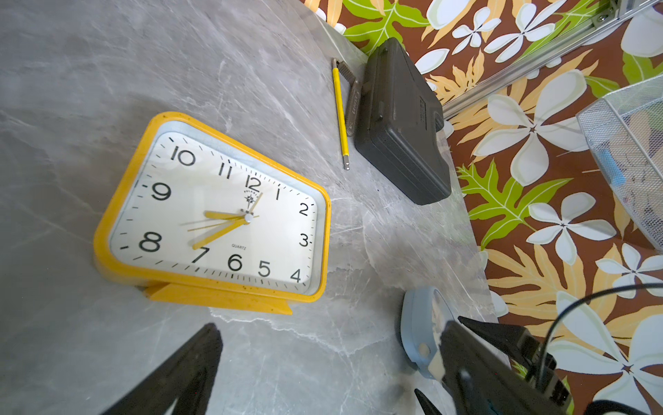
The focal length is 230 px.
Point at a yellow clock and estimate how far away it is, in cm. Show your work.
Location: (212, 231)
Endpoints: (120, 183), (325, 285)
Size in pixels = √((325 - 120)² + (285 - 183)²) = 229 px
True size ≈ 14.5 cm
Depth = focal length · true size / size in pixels = 230 · 14.5 / 229 = 14.6 cm
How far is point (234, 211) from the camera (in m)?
0.17
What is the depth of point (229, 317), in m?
0.17
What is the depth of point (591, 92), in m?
0.53
